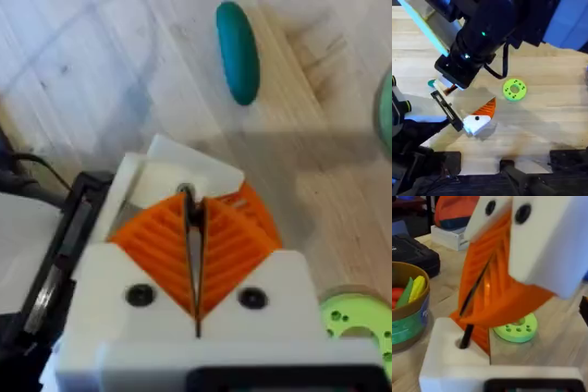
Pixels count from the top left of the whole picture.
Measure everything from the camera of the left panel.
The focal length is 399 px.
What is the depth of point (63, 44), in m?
0.39
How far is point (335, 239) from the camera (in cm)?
37.9
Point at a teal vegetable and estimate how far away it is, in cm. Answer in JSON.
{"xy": [238, 49], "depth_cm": 33.8}
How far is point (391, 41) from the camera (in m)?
0.35
